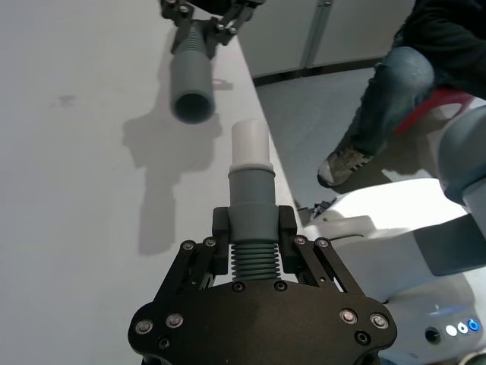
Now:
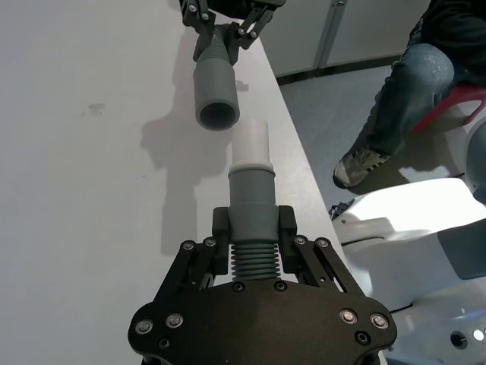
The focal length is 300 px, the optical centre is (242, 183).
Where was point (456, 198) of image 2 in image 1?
[434, 198]
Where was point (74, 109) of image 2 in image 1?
[45, 100]
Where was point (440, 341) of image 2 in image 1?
[415, 337]
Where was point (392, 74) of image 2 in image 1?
[375, 75]
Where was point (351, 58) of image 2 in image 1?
[337, 59]
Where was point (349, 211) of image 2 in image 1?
[331, 210]
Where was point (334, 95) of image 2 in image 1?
[320, 95]
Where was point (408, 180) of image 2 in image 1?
[390, 180]
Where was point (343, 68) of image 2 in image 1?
[330, 68]
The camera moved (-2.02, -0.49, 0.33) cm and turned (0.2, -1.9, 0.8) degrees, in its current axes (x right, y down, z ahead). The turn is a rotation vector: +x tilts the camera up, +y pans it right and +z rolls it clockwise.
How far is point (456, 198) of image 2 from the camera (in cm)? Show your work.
In image 1: (434, 198)
Lens distortion: small
Without the rotation = (434, 198) rotated by (-0.2, 1.9, -0.8) degrees = (449, 197)
Shift in x = 449 − 456 = -7 px, too small to triangulate
Depth ≈ 83.1 cm
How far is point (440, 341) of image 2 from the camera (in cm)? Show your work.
In image 1: (415, 337)
Lens distortion: small
Without the rotation = (415, 337) rotated by (-0.2, 1.9, -0.8) degrees = (431, 339)
Shift in x = 431 − 440 = -9 px, too small to triangulate
Depth ≈ 68.8 cm
